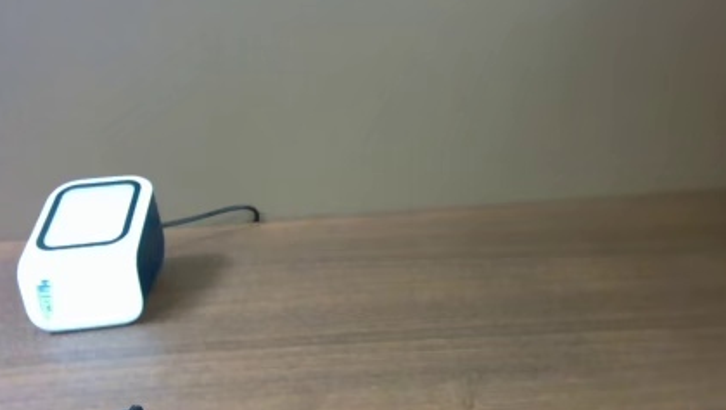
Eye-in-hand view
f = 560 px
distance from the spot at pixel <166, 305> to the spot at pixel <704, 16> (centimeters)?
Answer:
Close to 58.4 cm.
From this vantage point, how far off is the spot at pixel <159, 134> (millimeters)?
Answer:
Around 606 mm.
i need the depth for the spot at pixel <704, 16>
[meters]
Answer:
0.542 m or so.
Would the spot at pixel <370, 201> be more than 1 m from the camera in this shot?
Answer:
nope
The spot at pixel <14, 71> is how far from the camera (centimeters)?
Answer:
Around 58.3 cm.
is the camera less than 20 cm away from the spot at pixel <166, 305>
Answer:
nope
